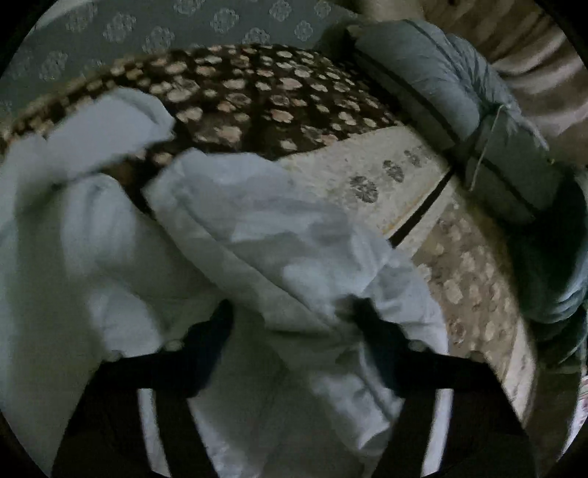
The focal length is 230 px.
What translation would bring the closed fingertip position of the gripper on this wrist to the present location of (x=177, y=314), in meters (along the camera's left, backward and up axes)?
(0.090, -0.019, -0.018)

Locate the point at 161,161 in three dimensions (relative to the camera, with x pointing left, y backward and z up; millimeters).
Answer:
(169, -236, 101)

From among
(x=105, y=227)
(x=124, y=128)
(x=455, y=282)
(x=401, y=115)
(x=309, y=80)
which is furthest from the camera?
(x=401, y=115)

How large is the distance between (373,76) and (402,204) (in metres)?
0.512

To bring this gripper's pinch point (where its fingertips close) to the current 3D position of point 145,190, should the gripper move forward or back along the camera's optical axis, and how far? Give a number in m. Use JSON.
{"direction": "forward", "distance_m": 0.030}

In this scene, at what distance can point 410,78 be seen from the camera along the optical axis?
0.446 meters

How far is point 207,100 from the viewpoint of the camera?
0.308m

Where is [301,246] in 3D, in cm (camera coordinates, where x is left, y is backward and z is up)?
(-0.4, -12.9, -0.3)

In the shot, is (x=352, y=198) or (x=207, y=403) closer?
(x=207, y=403)

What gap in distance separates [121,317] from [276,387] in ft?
0.423

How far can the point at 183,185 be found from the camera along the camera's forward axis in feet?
0.514

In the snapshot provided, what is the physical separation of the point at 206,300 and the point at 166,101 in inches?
13.43

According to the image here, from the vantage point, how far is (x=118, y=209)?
0.165 m

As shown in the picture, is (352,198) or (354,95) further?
(354,95)

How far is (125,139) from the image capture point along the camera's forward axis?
19.3cm

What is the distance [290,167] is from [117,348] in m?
0.277

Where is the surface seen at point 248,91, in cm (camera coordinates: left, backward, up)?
(8.7, -34.6, 27.7)

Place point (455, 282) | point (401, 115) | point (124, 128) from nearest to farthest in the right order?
1. point (124, 128)
2. point (455, 282)
3. point (401, 115)

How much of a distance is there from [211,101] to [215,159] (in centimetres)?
22.0

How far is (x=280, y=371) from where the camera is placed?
0.140 meters

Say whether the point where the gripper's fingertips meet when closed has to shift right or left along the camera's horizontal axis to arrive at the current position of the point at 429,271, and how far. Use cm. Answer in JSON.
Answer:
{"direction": "right", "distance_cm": 19.7}

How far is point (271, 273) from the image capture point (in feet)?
0.393

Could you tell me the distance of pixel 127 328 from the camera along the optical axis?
0.420ft

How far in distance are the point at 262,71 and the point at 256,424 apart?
0.575 meters

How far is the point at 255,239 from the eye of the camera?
0.131 metres

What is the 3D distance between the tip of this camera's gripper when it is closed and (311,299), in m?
0.017

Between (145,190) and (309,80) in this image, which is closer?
(145,190)
